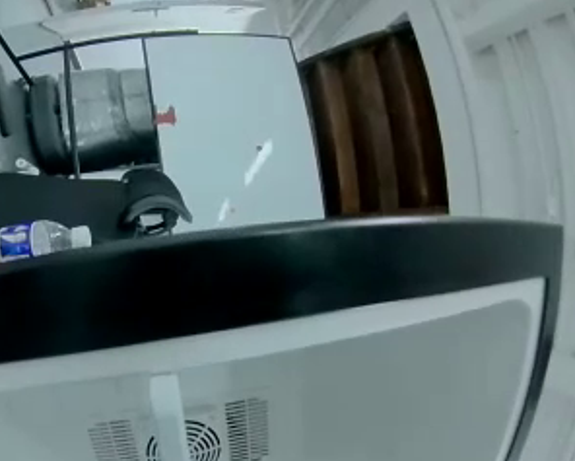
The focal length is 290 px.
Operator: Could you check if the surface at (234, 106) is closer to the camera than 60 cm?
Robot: no
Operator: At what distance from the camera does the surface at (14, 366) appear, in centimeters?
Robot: around 3.6 cm
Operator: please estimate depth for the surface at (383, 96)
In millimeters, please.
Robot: around 1894 mm
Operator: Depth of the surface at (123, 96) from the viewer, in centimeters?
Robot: around 177.4 cm
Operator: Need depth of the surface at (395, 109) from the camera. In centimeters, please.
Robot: around 182.9 cm
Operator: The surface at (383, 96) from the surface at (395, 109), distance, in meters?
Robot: around 0.133 m
